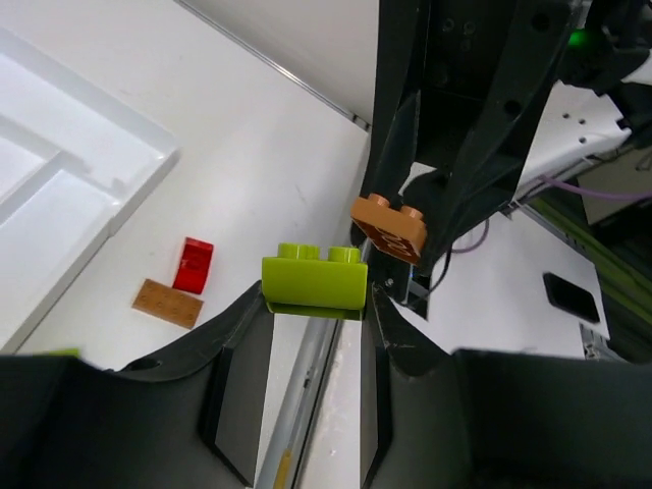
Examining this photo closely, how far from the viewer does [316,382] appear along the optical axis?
18.01 inches

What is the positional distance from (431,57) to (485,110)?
4.7cm

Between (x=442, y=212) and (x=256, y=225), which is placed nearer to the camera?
(x=442, y=212)

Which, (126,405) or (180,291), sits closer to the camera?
(126,405)

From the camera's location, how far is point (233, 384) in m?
0.089

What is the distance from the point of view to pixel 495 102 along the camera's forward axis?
0.557ft

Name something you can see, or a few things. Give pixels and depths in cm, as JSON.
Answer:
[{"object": "yellow-green studded plastic brick", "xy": [314, 280], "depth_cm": 12.0}]

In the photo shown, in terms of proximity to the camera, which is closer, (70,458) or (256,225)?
(70,458)

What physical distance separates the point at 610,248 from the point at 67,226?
402.1 cm

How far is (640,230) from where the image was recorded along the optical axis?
10.727 feet

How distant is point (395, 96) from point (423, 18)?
0.116 feet

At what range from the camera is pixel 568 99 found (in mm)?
465

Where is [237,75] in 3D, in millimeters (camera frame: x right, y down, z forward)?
(-141, -275, 635)

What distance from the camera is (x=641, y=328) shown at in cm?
295.2

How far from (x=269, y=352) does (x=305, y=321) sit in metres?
0.354

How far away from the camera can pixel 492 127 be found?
0.563ft

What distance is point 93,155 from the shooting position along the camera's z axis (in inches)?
17.62

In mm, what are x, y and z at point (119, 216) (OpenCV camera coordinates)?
(-213, -33, 411)
